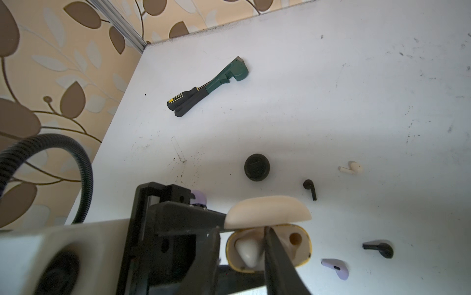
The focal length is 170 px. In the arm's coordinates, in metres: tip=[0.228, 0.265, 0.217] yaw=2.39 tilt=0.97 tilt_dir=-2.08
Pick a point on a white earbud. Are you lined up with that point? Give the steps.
White earbud: at (248, 251)
Where the gripper would land if it went straight down: (243, 236)
Gap right in the image ≈ 0.004 m
Gap up in the image ≈ -0.007 m
Image right, in the arm's axes = (cos(yaw), sin(yaw)) = (cos(2.39), sin(2.39)) = (-0.731, 0.683)
Image up, in the arm's axes = (-sin(yaw), cos(yaw)) = (-0.683, -0.731)
Move = gap right × image right + gap up × image up = 0.004 × (-0.731, 0.683) + (-0.007) × (-0.683, -0.731) = (0.002, 0.008) m
New position = tip + move = (0.228, 0.265) + (0.002, 0.008) = (0.230, 0.273) m
Length of the move = √(0.002² + 0.008²) = 0.008 m
Lined up (within 0.02 m)? 0.008 < 0.02, so yes
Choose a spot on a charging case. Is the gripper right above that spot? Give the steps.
Charging case: at (267, 209)
Where the gripper would land if it went straight down: (243, 236)
Gap right in the image ≈ 0.017 m
Gap up in the image ≈ 0.014 m
Image right, in the arm's axes = (cos(yaw), sin(yaw)) = (cos(2.39), sin(2.39)) = (-0.731, 0.683)
Image up, in the arm's axes = (-sin(yaw), cos(yaw)) = (-0.683, -0.731)
Move = gap right × image right + gap up × image up = 0.017 × (-0.731, 0.683) + 0.014 × (-0.683, -0.731) = (-0.022, 0.001) m
New position = tip + move = (0.228, 0.265) + (-0.022, 0.001) = (0.206, 0.266) m
Length of the move = √((-0.022)² + 0.001²) = 0.022 m
Lined up (within 0.02 m)? 0.022 ≥ 0.02, so no
